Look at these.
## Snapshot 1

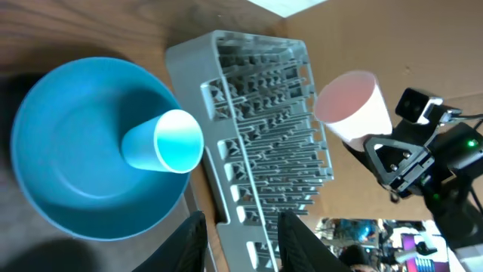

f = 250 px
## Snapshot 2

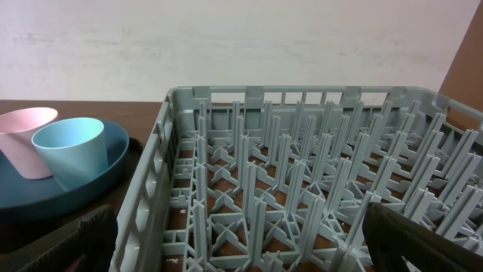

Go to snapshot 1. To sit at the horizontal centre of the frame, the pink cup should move left.
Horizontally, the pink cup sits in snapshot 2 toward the left.
